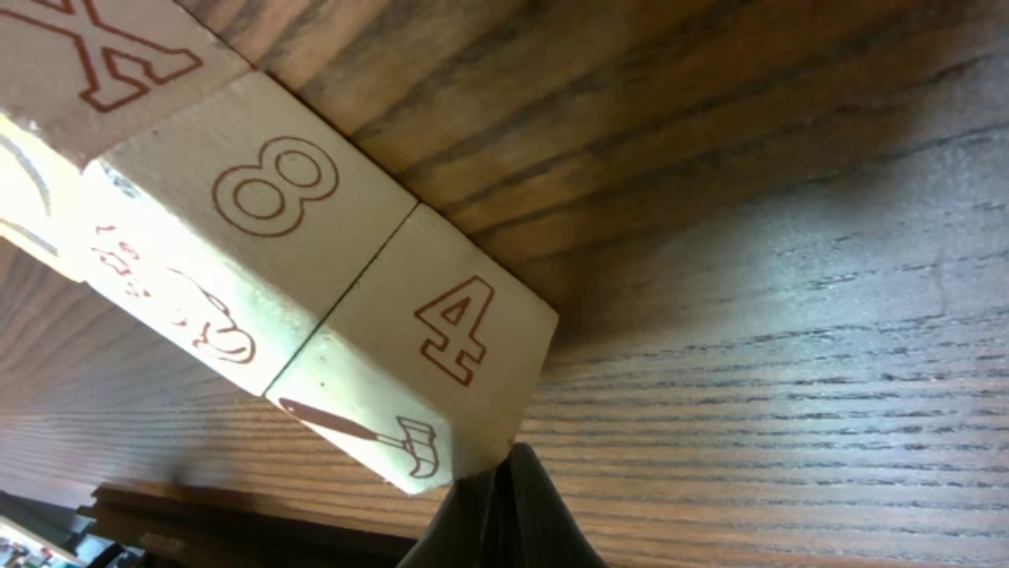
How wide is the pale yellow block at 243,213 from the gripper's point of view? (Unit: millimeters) 32 mm
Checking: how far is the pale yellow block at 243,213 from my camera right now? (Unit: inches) 2.7 in
